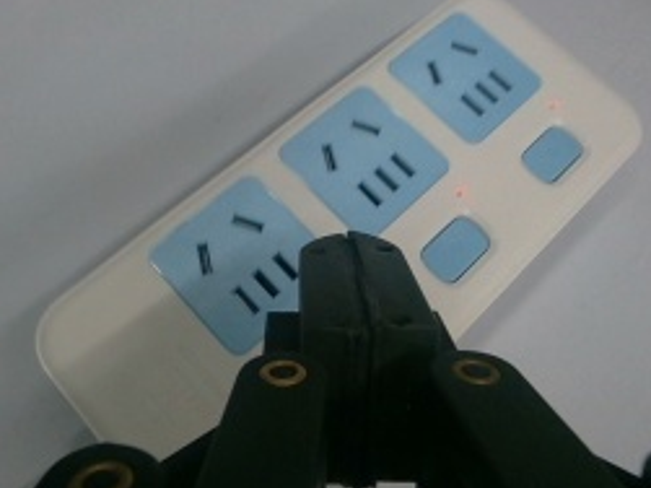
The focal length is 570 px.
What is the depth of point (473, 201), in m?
0.147
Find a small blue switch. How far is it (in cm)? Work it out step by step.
Position in the image: (460, 245)
Edges: (438, 232), (471, 266)
Apparent span = sqrt((471 - 438)^2 + (266 - 232)^2) = 47 px
Physical span ≈ 1.2 cm
Depth = focal length * physical span / apparent span = 570 * 1.2 / 47 = 14.6 cm
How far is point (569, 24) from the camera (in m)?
0.208
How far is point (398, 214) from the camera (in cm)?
14.3
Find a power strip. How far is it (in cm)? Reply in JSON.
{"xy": [455, 149], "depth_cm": 15.1}
